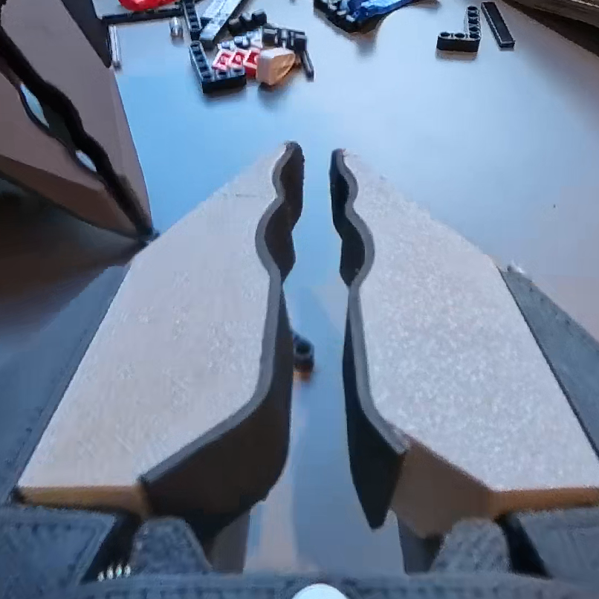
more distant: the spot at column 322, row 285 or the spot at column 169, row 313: The spot at column 322, row 285.
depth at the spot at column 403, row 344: 8.4 centimetres.
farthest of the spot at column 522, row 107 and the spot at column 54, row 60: The spot at column 522, row 107.
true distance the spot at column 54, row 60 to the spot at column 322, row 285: 12.8 centimetres.
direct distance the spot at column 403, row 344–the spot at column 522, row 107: 24.4 centimetres.
